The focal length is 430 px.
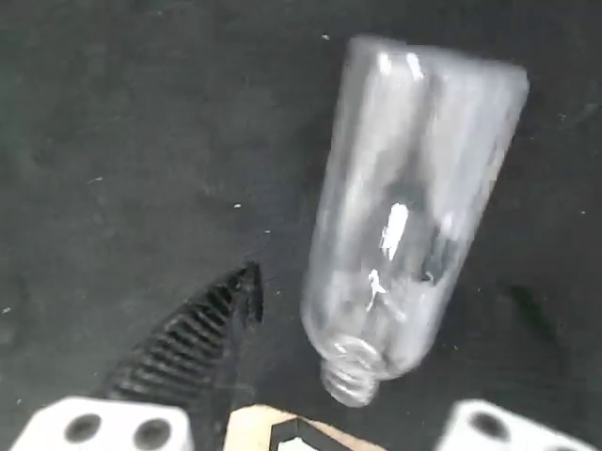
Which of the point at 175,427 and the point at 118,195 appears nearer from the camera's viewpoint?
the point at 175,427

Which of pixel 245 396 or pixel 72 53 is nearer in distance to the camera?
pixel 72 53

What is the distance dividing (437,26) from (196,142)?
3.29 inches

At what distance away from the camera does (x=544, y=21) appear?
0.126m

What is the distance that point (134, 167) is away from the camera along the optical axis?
0.481ft

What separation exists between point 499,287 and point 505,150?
50 millimetres

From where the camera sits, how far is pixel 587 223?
0.477 feet

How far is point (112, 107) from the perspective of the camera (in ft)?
0.460

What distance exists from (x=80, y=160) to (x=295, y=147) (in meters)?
0.074

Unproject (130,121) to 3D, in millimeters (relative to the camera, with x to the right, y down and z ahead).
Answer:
(-55, -33, 141)

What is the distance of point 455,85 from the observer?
115 millimetres

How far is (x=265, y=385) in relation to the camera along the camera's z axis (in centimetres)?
17.5

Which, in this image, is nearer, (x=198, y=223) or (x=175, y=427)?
(x=175, y=427)

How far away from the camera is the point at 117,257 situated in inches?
6.22

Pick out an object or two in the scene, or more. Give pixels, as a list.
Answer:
- loose uncapped bottle (414, 188)

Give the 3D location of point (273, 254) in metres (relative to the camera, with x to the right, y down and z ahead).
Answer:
(-0.008, 0.012, 0.155)

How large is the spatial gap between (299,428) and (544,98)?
15.2cm

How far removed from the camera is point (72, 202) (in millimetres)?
152
